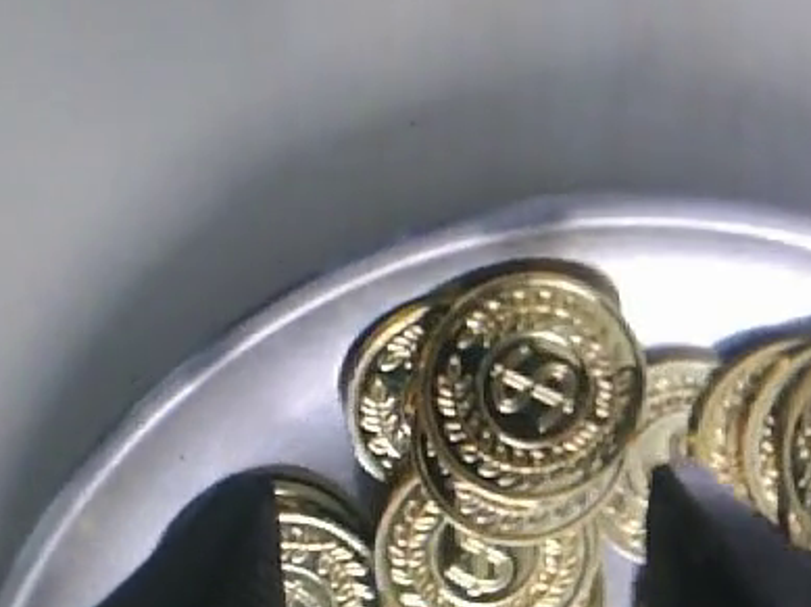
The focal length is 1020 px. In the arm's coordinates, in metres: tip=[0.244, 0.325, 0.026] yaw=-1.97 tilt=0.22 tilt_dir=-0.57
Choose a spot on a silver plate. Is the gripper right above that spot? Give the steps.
Silver plate: pixel (703, 274)
Going straight down, the gripper lands at: (444, 450)
Offset right in the image ≈ 0.039 m
Offset up in the image ≈ 0.026 m
Image right, in the arm's axes = (cos(yaw), sin(yaw)) = (cos(-1.97), sin(-1.97)) = (-0.389, -0.921)
Image up, in the arm's axes = (-sin(yaw), cos(yaw)) = (0.921, -0.389)
Move = offset right × image right + offset up × image up = 0.039 × (-0.389, -0.921) + 0.026 × (0.921, -0.389) = (0.009, -0.046) m
New position = tip + move = (0.244, 0.325) + (0.009, -0.046) = (0.253, 0.279) m
Distance to move = √(0.009² + (-0.046)²) = 0.047 m
Lined up (within 0.02 m)? 0.047 ≥ 0.02, so no
